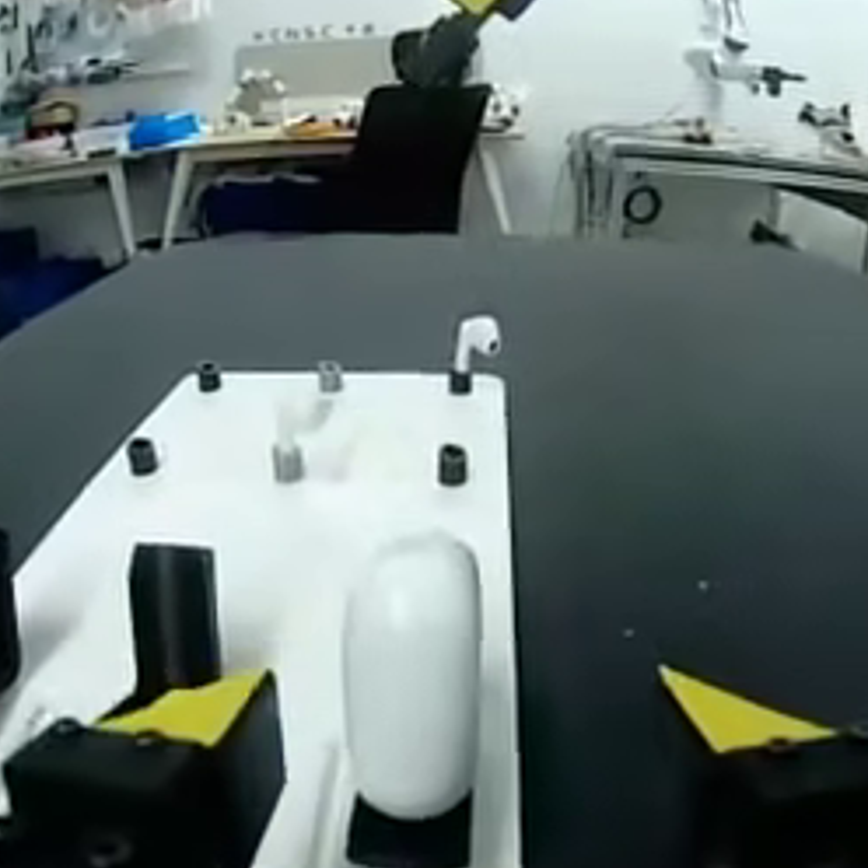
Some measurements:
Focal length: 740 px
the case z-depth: 11 cm.
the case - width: 2 cm.
